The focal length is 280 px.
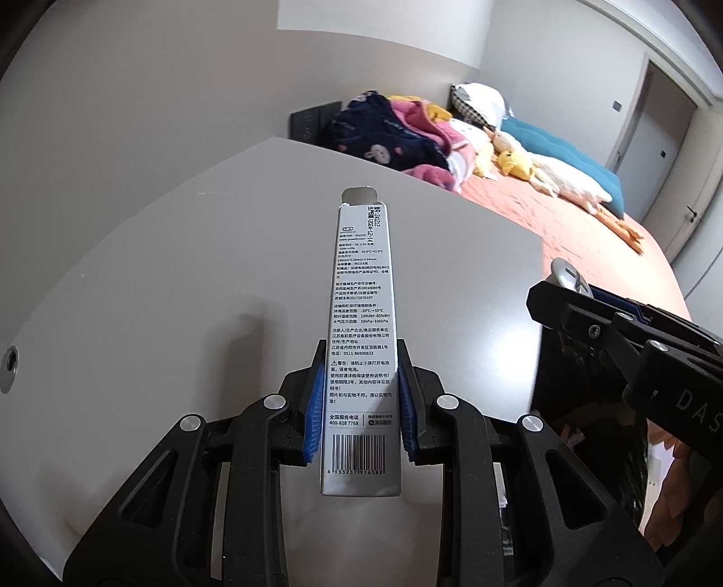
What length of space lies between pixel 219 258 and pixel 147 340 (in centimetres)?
10.4

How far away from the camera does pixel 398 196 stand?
343mm

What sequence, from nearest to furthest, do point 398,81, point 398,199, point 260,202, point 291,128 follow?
point 260,202
point 398,199
point 291,128
point 398,81

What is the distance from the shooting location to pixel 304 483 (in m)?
0.135

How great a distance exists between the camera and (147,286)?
0.678 ft

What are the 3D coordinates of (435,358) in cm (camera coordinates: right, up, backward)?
(5.4, -5.3, -20.2)

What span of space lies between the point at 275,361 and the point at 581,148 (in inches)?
118.71

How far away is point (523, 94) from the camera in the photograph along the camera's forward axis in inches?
70.05

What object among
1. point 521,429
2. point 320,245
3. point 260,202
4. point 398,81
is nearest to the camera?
point 521,429

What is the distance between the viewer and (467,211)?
34.4 cm

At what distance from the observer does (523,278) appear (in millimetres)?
273

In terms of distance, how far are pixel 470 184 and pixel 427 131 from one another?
576mm

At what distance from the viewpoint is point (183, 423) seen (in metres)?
0.062

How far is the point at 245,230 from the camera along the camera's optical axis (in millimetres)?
270

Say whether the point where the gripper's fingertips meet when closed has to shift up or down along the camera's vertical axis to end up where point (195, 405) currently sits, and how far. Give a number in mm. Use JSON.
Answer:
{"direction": "down", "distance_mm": 45}

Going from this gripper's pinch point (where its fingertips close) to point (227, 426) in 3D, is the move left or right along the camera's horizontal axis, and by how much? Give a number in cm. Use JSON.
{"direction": "left", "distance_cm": 4.1}

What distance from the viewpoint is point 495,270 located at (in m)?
0.276

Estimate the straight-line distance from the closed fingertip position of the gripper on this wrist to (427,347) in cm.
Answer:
9.2

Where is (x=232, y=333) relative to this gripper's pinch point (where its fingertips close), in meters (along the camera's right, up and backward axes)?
(-0.099, 0.000, -0.063)

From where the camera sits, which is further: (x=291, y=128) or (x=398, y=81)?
(x=398, y=81)

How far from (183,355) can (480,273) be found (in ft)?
0.919

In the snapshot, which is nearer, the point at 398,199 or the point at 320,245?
the point at 320,245

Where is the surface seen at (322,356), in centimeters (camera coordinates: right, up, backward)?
(-1.5, -2.6, -10.2)

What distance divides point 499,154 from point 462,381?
1537 mm

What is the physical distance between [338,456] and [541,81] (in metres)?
2.956

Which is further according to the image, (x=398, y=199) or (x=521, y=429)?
(x=398, y=199)

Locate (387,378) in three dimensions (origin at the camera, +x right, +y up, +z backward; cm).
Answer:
(0.8, -3.2, -9.3)
